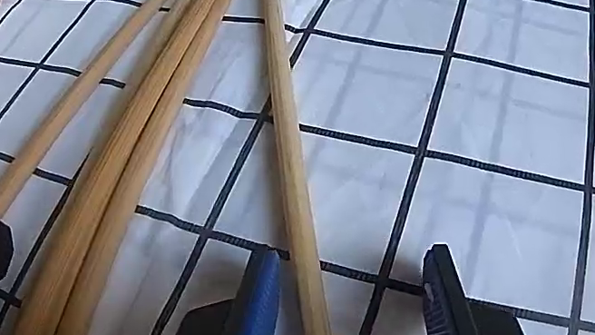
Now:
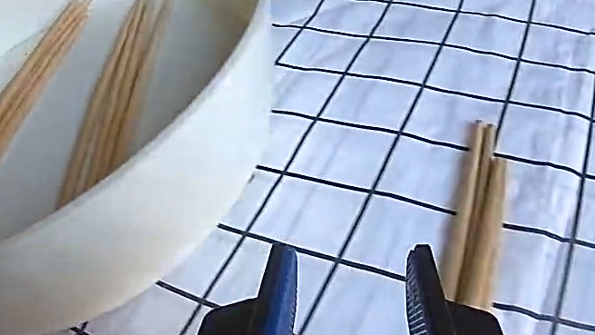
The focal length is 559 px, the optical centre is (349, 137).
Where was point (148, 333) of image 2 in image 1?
out of view
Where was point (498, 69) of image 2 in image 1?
out of view
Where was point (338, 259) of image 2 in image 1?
[39, 65]
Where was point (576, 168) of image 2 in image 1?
out of view
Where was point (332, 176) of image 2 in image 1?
out of view
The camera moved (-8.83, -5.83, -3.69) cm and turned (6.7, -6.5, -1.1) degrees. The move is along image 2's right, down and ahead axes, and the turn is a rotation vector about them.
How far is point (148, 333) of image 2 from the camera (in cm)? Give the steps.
Same point in image 1: out of view, so can't triangulate
Estimated depth ≈ 21.6 cm
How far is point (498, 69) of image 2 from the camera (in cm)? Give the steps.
Same point in image 1: out of view, so can't triangulate
Estimated depth ≈ 30.8 cm
